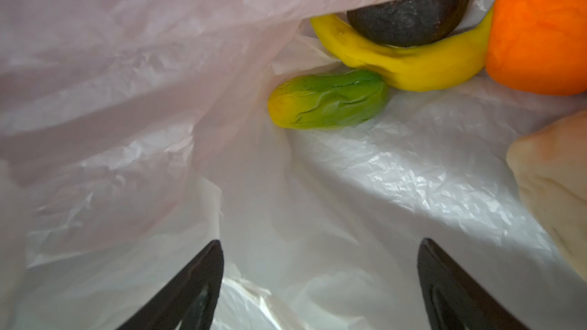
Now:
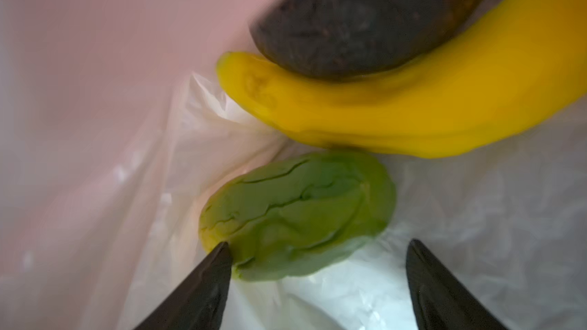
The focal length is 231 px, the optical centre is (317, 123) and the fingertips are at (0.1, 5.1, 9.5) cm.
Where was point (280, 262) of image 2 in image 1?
[331, 109]
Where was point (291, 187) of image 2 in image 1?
[348, 79]
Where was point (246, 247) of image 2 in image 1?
[313, 102]
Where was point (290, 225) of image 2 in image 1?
[340, 95]
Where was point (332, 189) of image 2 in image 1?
[369, 81]
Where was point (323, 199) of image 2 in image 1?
[364, 85]
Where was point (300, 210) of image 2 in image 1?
[350, 88]
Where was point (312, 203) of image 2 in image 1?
[358, 86]
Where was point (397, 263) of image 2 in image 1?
[371, 141]
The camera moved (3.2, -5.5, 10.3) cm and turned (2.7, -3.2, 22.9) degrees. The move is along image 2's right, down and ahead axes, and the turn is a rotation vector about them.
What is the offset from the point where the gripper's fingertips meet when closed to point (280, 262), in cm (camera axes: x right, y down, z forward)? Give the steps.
In image 1: (331, 109)
Lens distortion: small
Without the rotation = (331, 109) rotated by (-2.7, 3.2, -22.9) degrees = (339, 113)
Parallax in y = 113 - 262 = -149 px
Pixels from centre = 113 - 123 = -10 px
Depth = (focal length × move down - pixels from centre × move ahead) / parallax = (231 × (-5.5) - (-10) × 10.3) / (-149) = (-1270.5 - (-103)) / (-149) = -1167.5 / (-149) = 7.8 cm
Right of the camera ≈ -1.3 cm
Down from the camera ≈ 4.4 cm
From the fingertips = (right, down, depth) - fingertips = (-1.3, 4.4, 7.8) - (0.1, 5.1, 9.5) = (-1.4, -0.7, -1.7) cm
Would the fingertips close on that exact spot? maybe
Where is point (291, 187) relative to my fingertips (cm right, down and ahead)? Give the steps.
In image 1: (348, 79)
Lens distortion: small, but non-square pixels can throw off triangulation
Depth ≈ 9.0 cm
Right of the camera ≈ -1.0 cm
Down from the camera ≈ 2.3 cm
From the fingertips = (right, down, depth) - fingertips = (-1.0, 2.3, 9.0) - (0.1, 5.1, 9.5) = (-1.1, -2.8, -0.5) cm
Would the fingertips close on that exact spot? no
